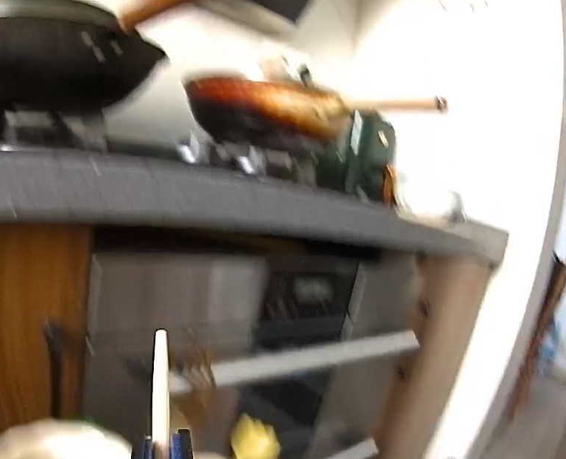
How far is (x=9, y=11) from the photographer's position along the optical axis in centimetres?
38.8

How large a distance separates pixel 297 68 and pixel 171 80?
408mm

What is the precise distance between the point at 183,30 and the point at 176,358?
0.827 meters

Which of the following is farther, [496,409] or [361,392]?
[496,409]

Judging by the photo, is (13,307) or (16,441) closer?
(16,441)

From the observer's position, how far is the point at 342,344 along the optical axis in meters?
0.589

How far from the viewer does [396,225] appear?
631mm

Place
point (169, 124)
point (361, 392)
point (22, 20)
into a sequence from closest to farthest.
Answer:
point (22, 20)
point (361, 392)
point (169, 124)

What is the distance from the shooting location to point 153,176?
0.348 metres

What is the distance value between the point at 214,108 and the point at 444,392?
34.21 inches

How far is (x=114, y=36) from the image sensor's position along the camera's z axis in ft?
1.514

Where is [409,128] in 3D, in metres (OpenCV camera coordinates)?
(0.378, -0.304, 1.291)

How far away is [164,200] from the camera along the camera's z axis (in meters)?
0.360

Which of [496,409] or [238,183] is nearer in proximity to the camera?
[238,183]

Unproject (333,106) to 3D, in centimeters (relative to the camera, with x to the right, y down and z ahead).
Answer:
(9.1, -20.8, 74.9)

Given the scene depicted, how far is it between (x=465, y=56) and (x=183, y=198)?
111.6 centimetres

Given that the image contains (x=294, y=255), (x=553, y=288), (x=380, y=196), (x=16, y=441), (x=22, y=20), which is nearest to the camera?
(x=16, y=441)

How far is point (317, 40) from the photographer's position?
4.258 ft

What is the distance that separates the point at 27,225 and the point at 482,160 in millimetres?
1124

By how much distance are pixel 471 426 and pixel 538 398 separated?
6.090 ft

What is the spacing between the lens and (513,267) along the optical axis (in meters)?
1.066

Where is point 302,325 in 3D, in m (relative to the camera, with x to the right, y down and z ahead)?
(0.027, 0.121, 0.574)

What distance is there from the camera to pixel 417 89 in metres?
1.275
